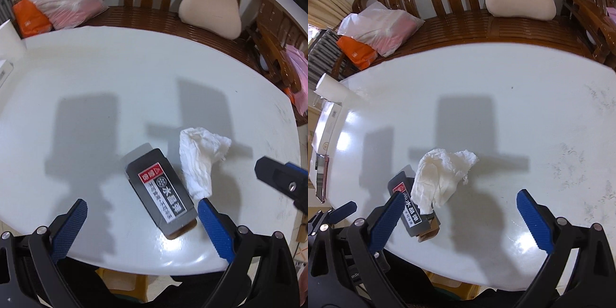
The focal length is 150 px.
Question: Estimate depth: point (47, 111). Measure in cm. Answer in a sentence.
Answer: The camera's distance to point (47, 111) comes out to 18.2 cm.

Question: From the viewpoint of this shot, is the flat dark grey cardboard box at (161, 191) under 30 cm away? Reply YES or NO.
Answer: YES.

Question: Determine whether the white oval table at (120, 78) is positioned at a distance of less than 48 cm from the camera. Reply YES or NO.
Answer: YES.

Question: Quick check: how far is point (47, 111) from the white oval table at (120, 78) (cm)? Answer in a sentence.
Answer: The 3D distance between point (47, 111) and the white oval table at (120, 78) comes to 13.2 cm.

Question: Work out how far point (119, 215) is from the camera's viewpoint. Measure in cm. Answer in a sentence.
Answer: In this image, the depth of point (119, 215) is roughly 17.0 cm.

